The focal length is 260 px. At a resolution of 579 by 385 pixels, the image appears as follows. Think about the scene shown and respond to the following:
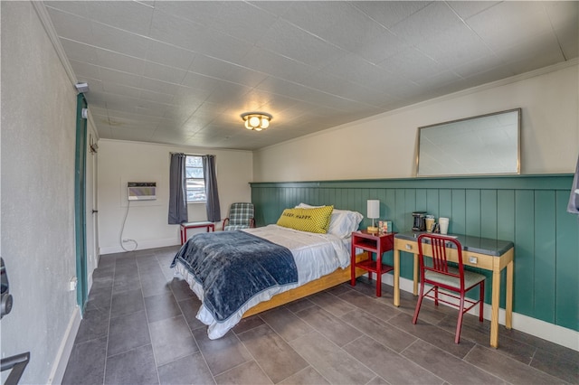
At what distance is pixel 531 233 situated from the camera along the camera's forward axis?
7.57 ft

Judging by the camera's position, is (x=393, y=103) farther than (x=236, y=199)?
No

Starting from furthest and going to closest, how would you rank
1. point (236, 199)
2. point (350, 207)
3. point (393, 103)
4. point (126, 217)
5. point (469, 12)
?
point (236, 199), point (126, 217), point (350, 207), point (393, 103), point (469, 12)

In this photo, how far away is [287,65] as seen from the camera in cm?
213

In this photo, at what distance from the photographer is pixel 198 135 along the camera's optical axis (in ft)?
15.4

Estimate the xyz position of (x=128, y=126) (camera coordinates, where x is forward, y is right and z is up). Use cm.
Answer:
(410, -257, 104)

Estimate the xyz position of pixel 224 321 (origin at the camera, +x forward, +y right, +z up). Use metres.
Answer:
(2.26, -0.57, -1.13)

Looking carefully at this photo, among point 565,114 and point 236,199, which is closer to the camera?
point 565,114

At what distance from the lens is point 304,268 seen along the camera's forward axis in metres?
2.91

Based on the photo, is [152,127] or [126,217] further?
[126,217]

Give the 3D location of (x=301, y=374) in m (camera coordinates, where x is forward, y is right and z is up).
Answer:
(1.83, 0.09, -1.30)

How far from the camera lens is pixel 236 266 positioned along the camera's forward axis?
2467 mm

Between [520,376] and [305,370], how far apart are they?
58.9 inches

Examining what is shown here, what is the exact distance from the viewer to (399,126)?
334 cm

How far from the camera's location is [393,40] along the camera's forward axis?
5.89 ft

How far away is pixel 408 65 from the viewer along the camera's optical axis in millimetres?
2160

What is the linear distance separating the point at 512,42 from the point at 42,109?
312 centimetres

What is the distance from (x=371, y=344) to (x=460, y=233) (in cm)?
156

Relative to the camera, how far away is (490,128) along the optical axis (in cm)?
253

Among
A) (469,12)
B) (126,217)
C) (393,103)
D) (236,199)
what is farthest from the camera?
(236,199)

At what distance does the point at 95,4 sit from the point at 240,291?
226cm

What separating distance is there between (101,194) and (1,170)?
4.68 m

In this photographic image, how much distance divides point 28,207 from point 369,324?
2673 mm
